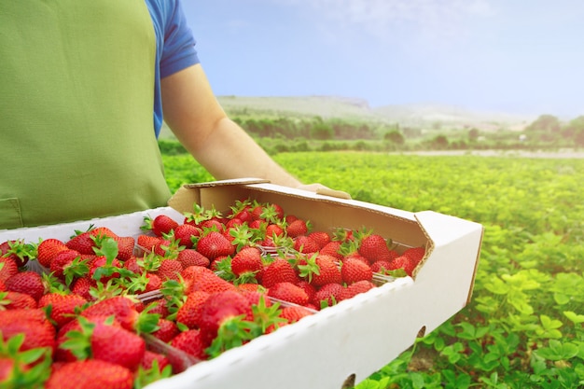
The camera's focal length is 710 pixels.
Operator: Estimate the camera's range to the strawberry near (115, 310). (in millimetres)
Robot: That's 520 millimeters.
